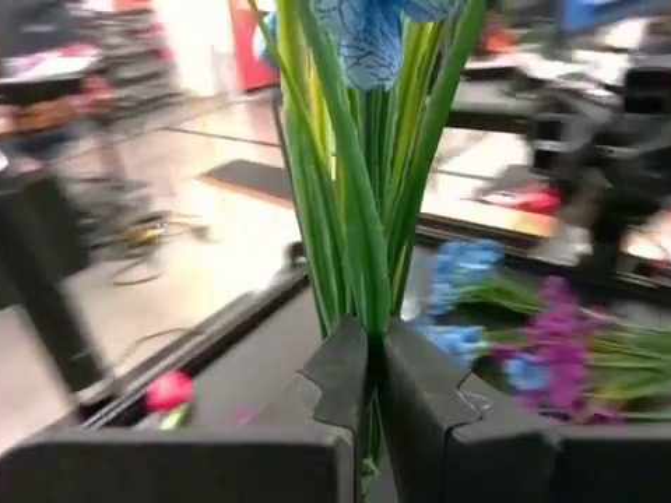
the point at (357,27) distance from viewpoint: 4 in
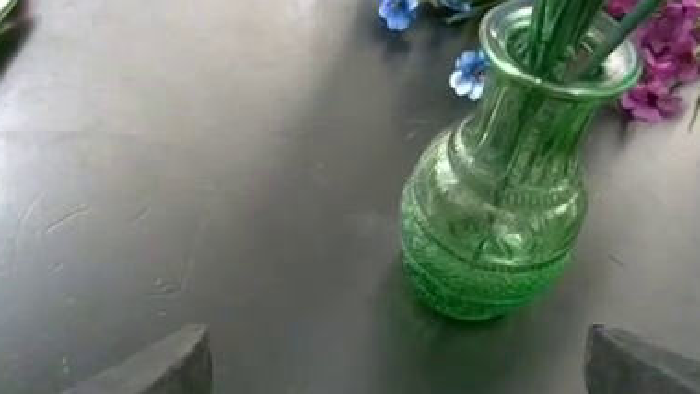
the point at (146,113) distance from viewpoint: 13 in
